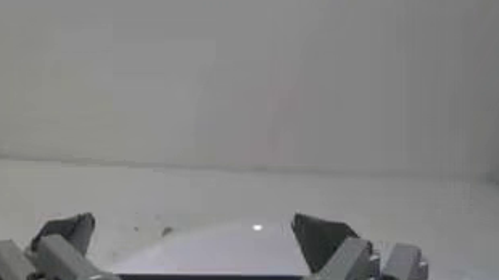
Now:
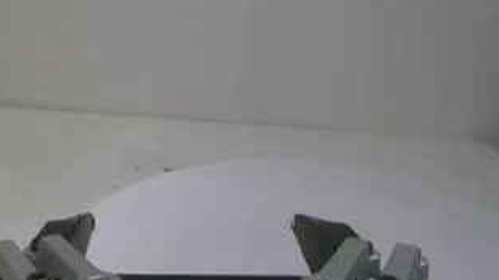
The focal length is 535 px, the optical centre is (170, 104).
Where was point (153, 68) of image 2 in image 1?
[150, 118]
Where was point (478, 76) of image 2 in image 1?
[479, 120]
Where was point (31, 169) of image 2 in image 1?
[27, 233]
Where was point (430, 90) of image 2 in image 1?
[431, 135]
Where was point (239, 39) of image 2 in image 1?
[234, 88]
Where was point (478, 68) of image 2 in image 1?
[479, 112]
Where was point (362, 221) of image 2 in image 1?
out of view
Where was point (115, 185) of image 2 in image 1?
[110, 250]
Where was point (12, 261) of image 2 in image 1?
on the gripper
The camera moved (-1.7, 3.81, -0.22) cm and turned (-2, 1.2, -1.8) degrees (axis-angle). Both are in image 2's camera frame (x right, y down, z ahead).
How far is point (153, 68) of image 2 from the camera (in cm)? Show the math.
Match in image 1: (150, 118)
Lens distortion: small
Corrected for the turn = (150, 118) rotated by (2, -1.2, 1.8) degrees = (139, 99)
Shift in y = 99 - 68 = 31 px
Pixels from centre = 99 - 104 = -5 px
Depth = (focal length * move down - pixels from centre * move ahead) / shift = (535 * 3.81 - (-5) * (-0.22)) / 31 = (2038.35 - 1.1) / 31 = 2037.25 / 31 = 65.7 cm
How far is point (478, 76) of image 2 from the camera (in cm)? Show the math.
Match in image 1: (479, 120)
Lens distortion: small
Corrected for the turn = (479, 120) rotated by (2, -1.2, 1.8) degrees = (464, 111)
Shift in y = 111 - 76 = 35 px
Pixels from centre = 111 - 104 = 7 px
Depth = (focal length * move down - pixels from centre * move ahead) / shift = (535 * 3.81 - 7 * (-0.22)) / 35 = (2038.35 - (-1.54)) / 35 = 2039.89 / 35 = 58.3 cm
